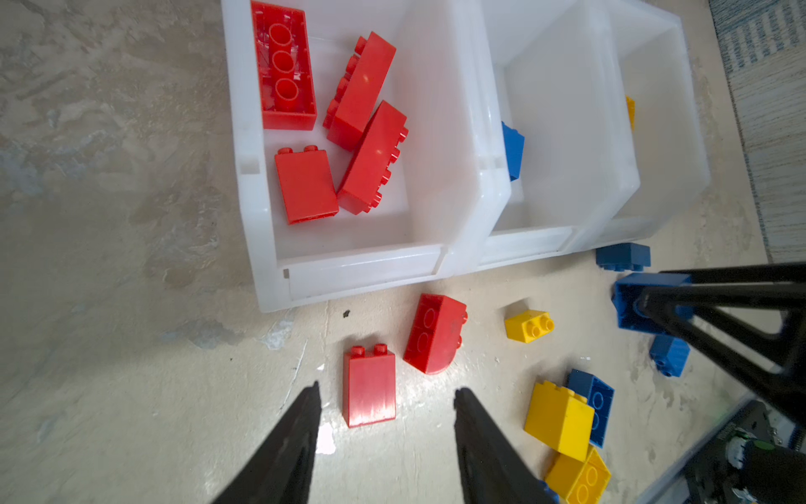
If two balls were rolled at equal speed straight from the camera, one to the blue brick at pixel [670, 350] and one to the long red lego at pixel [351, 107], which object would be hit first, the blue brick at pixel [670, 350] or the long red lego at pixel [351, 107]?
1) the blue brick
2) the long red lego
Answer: 2) the long red lego
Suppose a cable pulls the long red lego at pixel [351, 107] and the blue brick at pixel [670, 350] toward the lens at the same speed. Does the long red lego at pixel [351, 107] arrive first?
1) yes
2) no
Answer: 1) yes
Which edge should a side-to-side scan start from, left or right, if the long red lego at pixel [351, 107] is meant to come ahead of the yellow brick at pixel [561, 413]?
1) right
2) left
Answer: 2) left
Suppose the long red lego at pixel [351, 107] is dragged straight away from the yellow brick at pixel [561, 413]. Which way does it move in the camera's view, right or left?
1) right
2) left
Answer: 2) left
